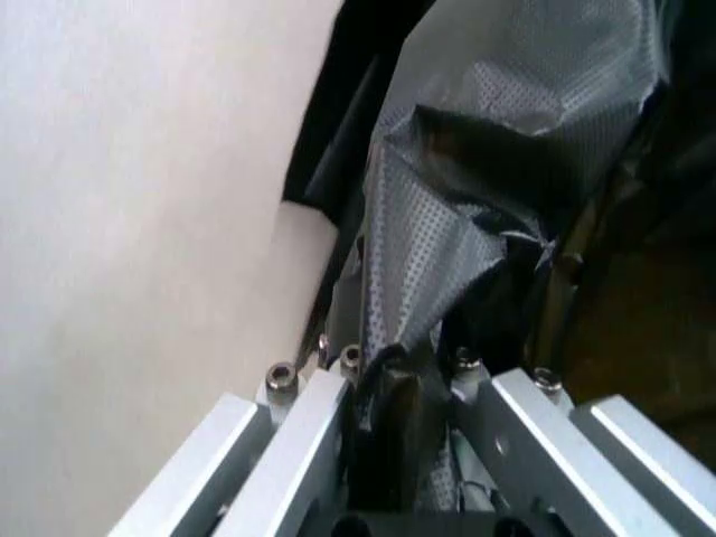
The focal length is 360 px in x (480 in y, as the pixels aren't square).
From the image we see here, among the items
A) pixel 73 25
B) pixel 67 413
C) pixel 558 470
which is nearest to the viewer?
pixel 558 470

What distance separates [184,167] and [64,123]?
0.268ft

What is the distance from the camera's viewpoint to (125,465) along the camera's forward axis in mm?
362

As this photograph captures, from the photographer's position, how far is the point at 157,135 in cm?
27.3

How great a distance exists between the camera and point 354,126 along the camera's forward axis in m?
0.285

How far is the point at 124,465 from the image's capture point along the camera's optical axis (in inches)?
14.24

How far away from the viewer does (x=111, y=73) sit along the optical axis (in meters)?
0.254

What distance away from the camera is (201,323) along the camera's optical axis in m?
0.331

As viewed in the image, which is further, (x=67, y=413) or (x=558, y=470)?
(x=67, y=413)

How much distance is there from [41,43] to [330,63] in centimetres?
19.6

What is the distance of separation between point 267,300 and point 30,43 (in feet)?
0.707

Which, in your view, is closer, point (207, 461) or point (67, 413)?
point (207, 461)

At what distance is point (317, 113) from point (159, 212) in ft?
0.463

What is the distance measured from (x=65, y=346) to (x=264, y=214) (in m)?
0.194

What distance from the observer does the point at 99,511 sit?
372 millimetres

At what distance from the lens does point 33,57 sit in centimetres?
24.2

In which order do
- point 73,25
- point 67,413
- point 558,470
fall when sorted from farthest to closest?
point 67,413
point 73,25
point 558,470

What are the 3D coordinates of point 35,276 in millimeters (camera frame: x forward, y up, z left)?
(287, -4, 260)

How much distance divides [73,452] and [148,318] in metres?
0.137

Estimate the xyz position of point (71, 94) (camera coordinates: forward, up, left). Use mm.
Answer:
(253, 93, 204)

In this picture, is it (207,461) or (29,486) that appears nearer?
(207,461)

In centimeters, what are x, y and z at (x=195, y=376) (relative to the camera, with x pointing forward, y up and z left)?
(34.7, -7.7, 15.7)

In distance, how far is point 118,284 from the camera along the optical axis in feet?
0.992
